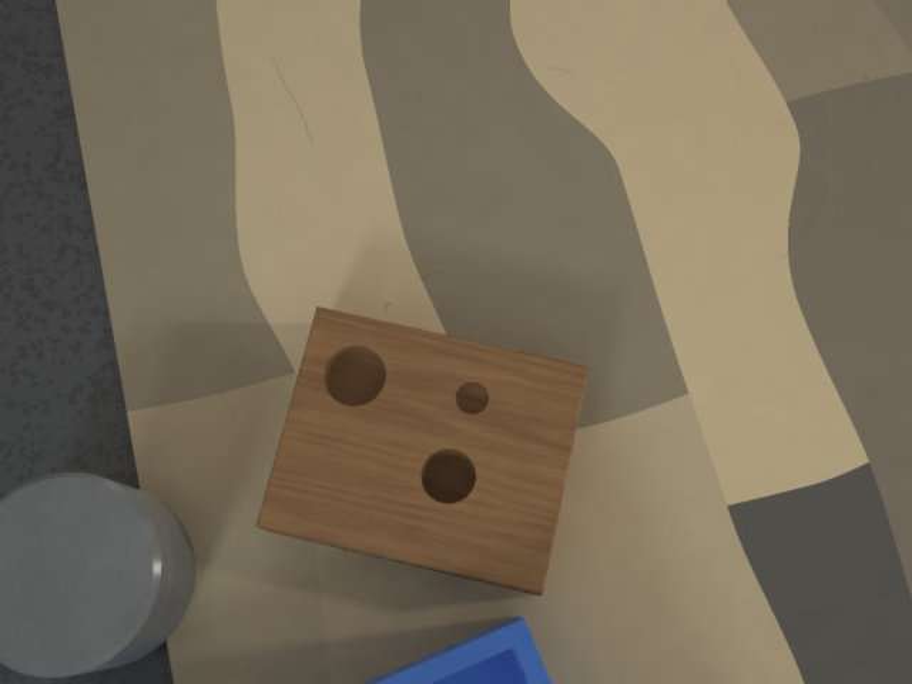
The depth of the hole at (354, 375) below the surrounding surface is 0.008 m.
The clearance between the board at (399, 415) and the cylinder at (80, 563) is 0.019 m.
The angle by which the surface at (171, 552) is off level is 90°.
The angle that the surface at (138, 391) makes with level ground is 0°.
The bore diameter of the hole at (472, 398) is 0.008 m.
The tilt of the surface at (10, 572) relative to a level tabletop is 0°.
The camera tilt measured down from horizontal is 75°.
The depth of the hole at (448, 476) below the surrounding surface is 0.011 m.
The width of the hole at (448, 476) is 0.013 m.
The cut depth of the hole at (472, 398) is 0.004 m.
